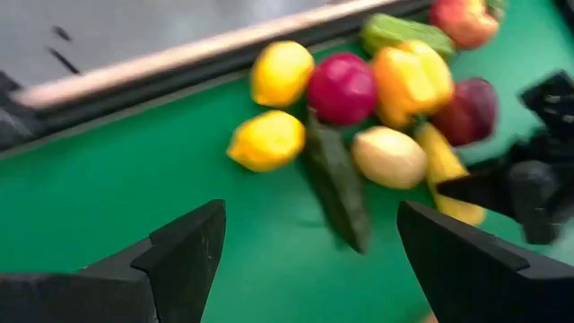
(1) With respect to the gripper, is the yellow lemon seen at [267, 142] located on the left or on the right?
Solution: My answer: left.
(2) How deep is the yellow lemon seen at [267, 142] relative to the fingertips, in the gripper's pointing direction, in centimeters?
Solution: Close to 14.2 cm.
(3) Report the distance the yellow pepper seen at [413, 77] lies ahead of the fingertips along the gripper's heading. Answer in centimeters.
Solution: Close to 19.0 cm.
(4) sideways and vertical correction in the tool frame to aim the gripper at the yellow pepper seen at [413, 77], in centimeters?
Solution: The alignment correction needed for the yellow pepper seen at [413, 77] in the gripper's own frame is 10.8 cm right and 3.9 cm up.
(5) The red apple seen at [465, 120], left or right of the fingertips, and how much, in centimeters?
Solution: 17.8 cm right to line up with the red apple seen at [465, 120].
